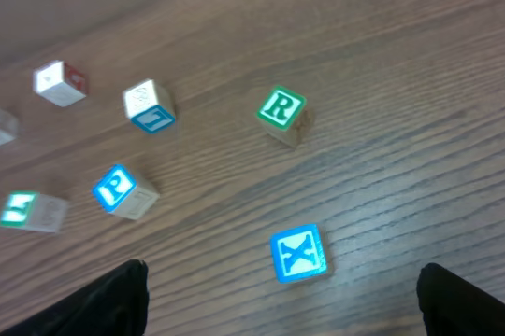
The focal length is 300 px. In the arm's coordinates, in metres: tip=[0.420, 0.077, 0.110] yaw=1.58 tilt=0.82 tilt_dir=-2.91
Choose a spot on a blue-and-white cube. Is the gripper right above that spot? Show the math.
Blue-and-white cube: at (295, 244)
Where the gripper would land: (332, 279)
Offset right in the picture: about -0.018 m
Offset up in the picture: about 0.020 m
Picture right, in the arm's axes = (cos(yaw), sin(yaw)) = (cos(1.58), sin(1.58)) = (-0.009, 1.000)
Picture up, in the arm's axes = (-sin(yaw), cos(yaw)) = (-1.000, -0.009)
Move = offset right * picture right + offset up * picture up = -0.018 * (-0.009, 1.000) + 0.020 * (-1.000, -0.009) = (-0.020, -0.018) m
Target = tip + move = (0.420, 0.077) + (-0.020, -0.018) = (0.400, 0.059) m
Distance to move = sqrt((-0.020)^2 + (-0.018)^2) = 0.027 m
Lined up (within 0.02 m)? 0.027 >= 0.02, so no
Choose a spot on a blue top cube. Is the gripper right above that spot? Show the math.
Blue top cube: at (117, 185)
Where the gripper would land: (332, 279)
Offset right in the picture: about -0.159 m
Offset up in the picture: about 0.067 m
Picture right, in the arm's axes = (cos(yaw), sin(yaw)) = (cos(1.58), sin(1.58)) = (-0.009, 1.000)
Picture up, in the arm's axes = (-sin(yaw), cos(yaw)) = (-1.000, -0.009)
Move = offset right * picture right + offset up * picture up = -0.159 * (-0.009, 1.000) + 0.067 * (-1.000, -0.009) = (-0.066, -0.160) m
Target = tip + move = (0.420, 0.077) + (-0.066, -0.160) = (0.354, -0.083) m
Distance to move = sqrt((-0.066)^2 + (-0.160)^2) = 0.173 m
Lined up (within 0.02 m)? 0.173 >= 0.02, so no
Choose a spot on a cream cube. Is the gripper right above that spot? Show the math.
Cream cube: at (61, 83)
Where the gripper would land: (332, 279)
Offset right in the picture: about -0.257 m
Offset up in the picture: about 0.180 m
Picture right, in the arm's axes = (cos(yaw), sin(yaw)) = (cos(1.58), sin(1.58)) = (-0.009, 1.000)
Picture up, in the arm's axes = (-sin(yaw), cos(yaw)) = (-1.000, -0.009)
Move = offset right * picture right + offset up * picture up = -0.257 * (-0.009, 1.000) + 0.180 * (-1.000, -0.009) = (-0.178, -0.259) m
Target = tip + move = (0.420, 0.077) + (-0.178, -0.259) = (0.242, -0.182) m
Distance to move = sqrt((-0.178)^2 + (-0.259)^2) = 0.314 m
Lined up (within 0.02 m)? 0.314 >= 0.02, so no
